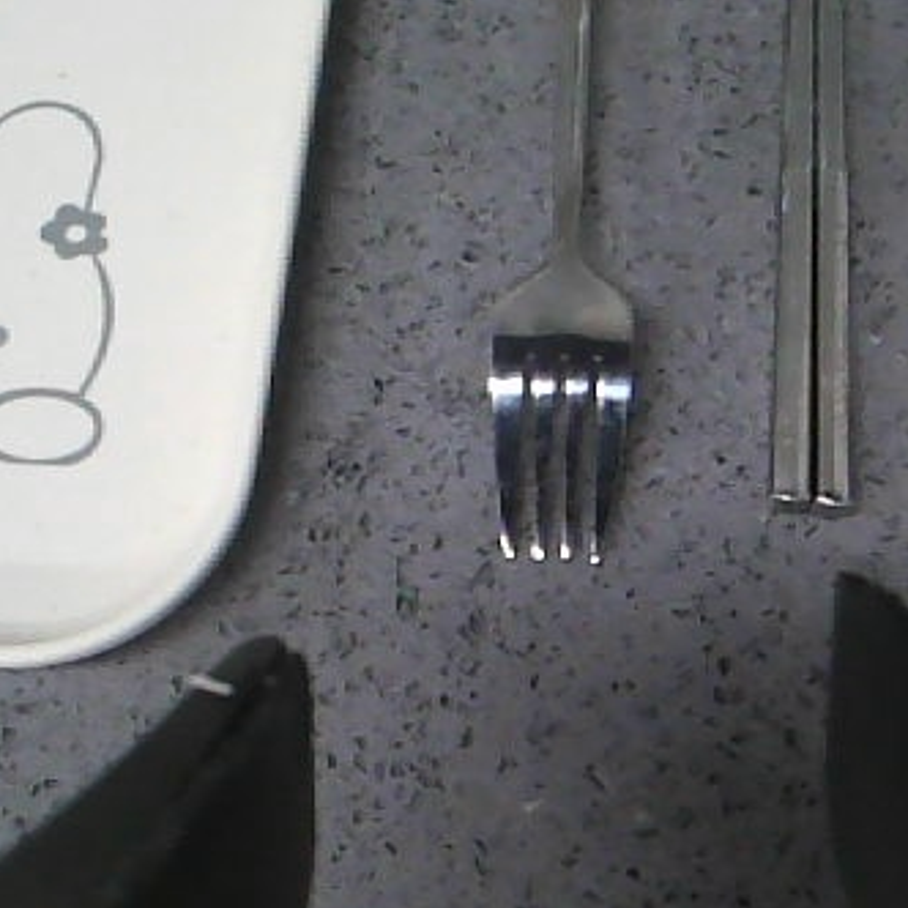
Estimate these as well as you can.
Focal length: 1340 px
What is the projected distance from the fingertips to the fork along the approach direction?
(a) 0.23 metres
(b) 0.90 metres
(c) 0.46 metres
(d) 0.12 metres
d
